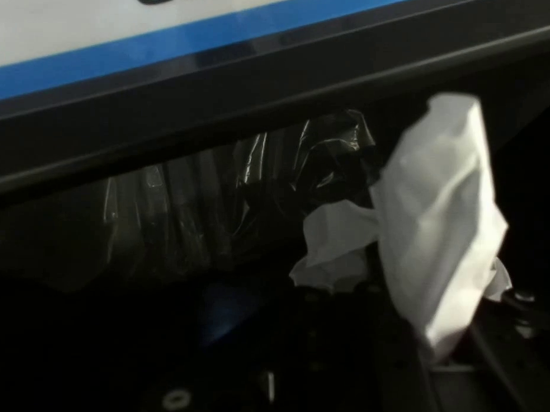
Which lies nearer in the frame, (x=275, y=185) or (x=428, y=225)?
(x=428, y=225)

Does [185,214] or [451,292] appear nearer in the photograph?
[451,292]

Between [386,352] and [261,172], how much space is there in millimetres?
438

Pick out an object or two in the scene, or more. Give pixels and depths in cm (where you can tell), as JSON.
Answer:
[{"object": "clear liner", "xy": [308, 171]}, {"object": "paper", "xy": [436, 213], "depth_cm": 10.8}]

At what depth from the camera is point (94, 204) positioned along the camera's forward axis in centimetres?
35.7

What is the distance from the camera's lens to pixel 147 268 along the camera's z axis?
0.466 metres

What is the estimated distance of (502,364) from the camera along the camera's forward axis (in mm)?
85

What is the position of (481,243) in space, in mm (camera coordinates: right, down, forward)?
(50, 9, 101)

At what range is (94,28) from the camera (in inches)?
5.45

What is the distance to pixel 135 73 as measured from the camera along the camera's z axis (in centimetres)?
13.6

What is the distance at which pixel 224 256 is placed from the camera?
1.732 feet

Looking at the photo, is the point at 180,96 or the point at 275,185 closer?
the point at 180,96

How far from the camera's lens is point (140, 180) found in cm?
47.0

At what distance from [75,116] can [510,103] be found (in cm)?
31.4

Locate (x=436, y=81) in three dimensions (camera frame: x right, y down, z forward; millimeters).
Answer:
(59, -45, 153)

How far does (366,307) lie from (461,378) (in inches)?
1.19

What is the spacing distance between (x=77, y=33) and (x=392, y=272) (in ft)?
0.388

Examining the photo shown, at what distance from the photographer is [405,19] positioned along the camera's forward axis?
0.475ft
